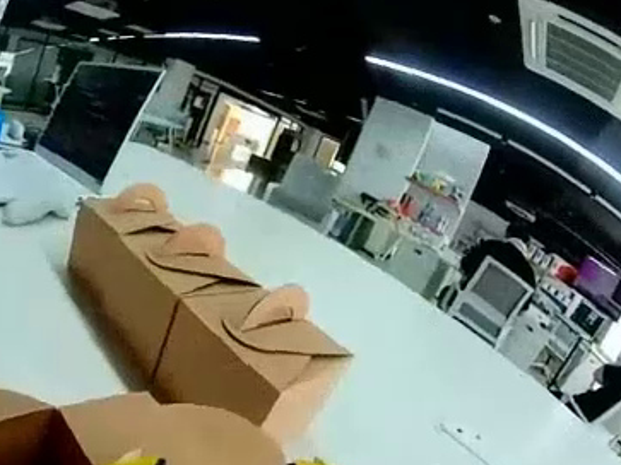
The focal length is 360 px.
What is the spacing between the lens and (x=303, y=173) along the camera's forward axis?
10.627ft

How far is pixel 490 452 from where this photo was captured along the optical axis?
0.367 metres

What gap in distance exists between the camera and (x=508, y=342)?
2.554 metres

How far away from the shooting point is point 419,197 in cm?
396.0

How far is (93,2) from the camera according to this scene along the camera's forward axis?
3.759m

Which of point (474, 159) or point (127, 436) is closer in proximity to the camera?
point (127, 436)

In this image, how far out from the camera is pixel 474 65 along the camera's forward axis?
3108mm

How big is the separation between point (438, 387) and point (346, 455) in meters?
0.271

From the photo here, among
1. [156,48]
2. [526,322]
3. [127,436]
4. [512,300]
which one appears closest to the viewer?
[127,436]

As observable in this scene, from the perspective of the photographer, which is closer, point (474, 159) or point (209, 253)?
point (209, 253)

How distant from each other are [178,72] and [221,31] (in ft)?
3.058

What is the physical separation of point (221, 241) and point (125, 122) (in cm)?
38.9

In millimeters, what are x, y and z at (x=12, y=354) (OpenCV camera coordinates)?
(-214, 84, 185)

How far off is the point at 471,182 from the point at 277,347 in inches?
159.70

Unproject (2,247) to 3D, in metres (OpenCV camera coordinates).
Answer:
(-0.343, 0.002, 0.299)

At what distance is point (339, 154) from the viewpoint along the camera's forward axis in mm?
5248

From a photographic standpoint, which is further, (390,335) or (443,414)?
(390,335)

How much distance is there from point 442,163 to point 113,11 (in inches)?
191.81

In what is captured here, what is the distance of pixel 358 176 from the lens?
5.173m

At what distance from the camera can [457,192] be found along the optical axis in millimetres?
3776

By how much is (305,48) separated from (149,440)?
5.072 meters

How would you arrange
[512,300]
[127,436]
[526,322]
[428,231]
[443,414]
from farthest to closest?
[428,231] → [526,322] → [512,300] → [443,414] → [127,436]

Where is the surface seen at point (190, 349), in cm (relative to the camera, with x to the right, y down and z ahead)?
(-7.7, 7.6, 21.7)
